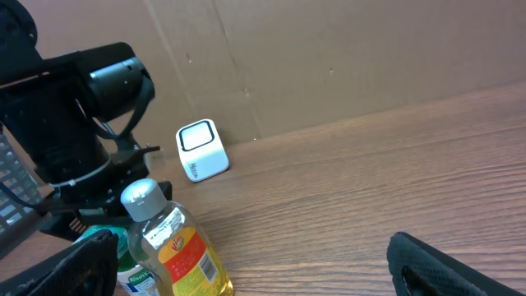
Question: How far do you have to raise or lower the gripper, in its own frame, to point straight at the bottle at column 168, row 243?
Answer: down 97mm

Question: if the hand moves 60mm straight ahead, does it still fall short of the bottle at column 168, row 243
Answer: yep

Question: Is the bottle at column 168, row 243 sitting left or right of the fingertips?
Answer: left

